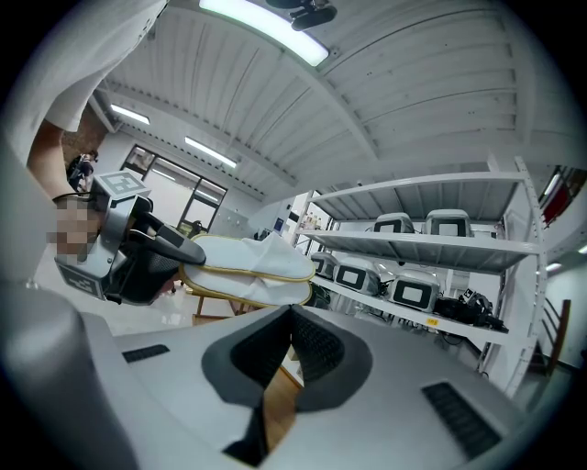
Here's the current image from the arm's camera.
> camera to the spot at pixel 198,317 distance pls
In m, please. Format: JSON
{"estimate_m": 0.54}
> Tell me if the spot at pixel 279,214 is farther away than the spot at pixel 215,257. Format: JSON
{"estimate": true}
> So how far away from us is the spot at pixel 262,119 in this picture? In m, please. Format: JSON
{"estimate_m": 1.69}
> Between the spot at pixel 215,257 and the spot at pixel 198,317, what's the distance? In m, please. Format: JSON
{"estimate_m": 0.60}
> is the spot at pixel 194,319 nearer to camera compared to the spot at pixel 229,204
Format: JSON
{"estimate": true}
> depth from camera for the spot at pixel 324,183
In m, please. Format: JSON
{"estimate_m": 2.40}
> how far is the spot at pixel 262,119 from the spot at pixel 194,319 in real life
In m, please. Format: JSON
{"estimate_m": 2.47}
